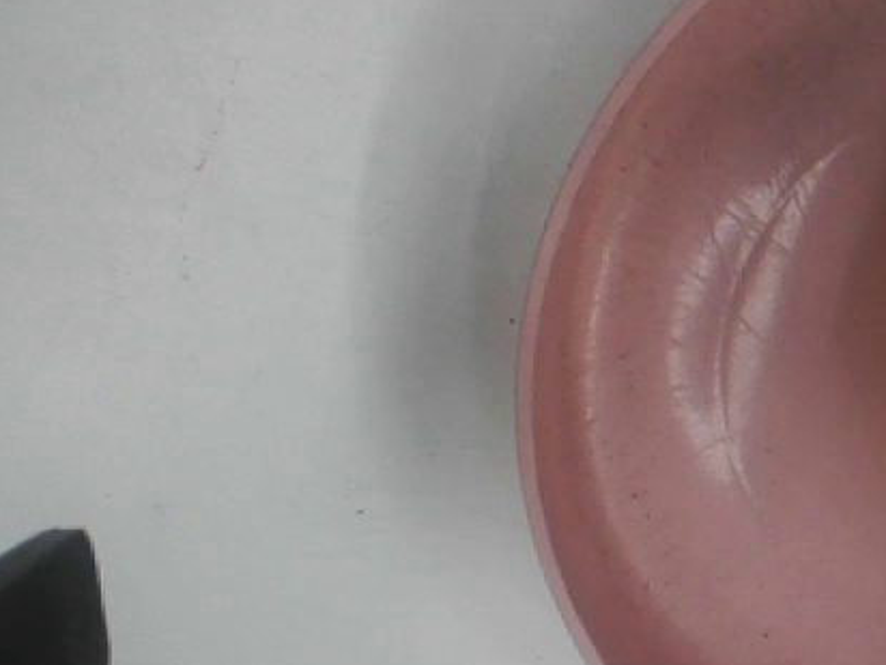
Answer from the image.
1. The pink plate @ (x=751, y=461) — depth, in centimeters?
The depth is 22.8cm.
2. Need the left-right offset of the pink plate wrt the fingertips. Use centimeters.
Something like 5.3cm right.
